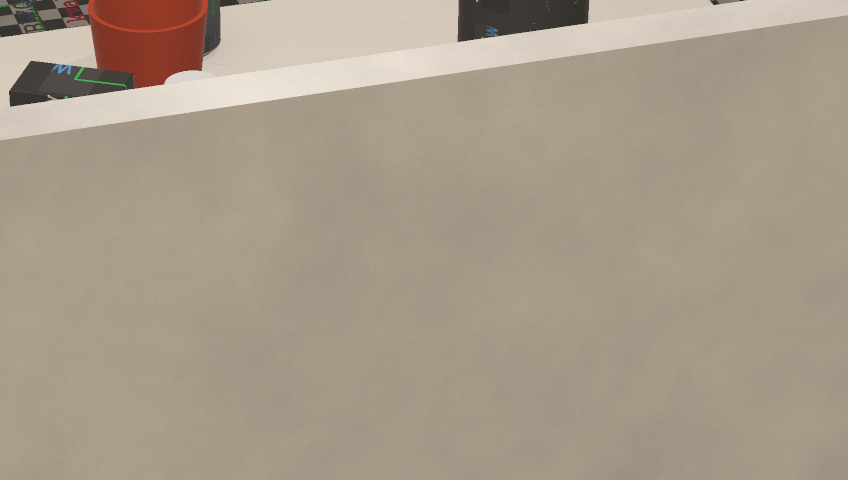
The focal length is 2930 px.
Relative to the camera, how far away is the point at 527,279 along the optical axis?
38.69 inches

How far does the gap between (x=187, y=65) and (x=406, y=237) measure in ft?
2.55

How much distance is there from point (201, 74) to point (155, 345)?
641mm

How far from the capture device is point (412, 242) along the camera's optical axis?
0.96m

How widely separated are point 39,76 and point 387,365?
718 mm

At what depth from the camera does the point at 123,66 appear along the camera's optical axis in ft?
5.60

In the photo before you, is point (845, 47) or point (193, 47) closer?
point (845, 47)

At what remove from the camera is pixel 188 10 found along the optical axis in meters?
1.75

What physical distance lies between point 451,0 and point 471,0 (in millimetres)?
280

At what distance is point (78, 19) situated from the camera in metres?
3.78

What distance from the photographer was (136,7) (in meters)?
1.75

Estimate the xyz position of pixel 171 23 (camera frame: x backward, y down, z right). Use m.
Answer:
(-1.756, -0.130, -0.152)

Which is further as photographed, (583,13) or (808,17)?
(583,13)

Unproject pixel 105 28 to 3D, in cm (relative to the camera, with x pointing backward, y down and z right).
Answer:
(-169.8, -12.3, -18.5)

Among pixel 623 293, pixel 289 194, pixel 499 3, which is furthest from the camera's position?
pixel 499 3

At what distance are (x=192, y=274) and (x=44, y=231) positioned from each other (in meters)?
0.05

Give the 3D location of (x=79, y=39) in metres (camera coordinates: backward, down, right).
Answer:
(-1.903, -0.130, -0.224)

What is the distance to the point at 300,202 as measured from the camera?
3.074 feet

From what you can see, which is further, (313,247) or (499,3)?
(499,3)

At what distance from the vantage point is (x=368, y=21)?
1.93 metres

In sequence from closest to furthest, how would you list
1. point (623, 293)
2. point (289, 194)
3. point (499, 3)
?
point (289, 194)
point (623, 293)
point (499, 3)

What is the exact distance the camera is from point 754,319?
3.363 feet

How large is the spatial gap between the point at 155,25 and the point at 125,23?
0.02 meters
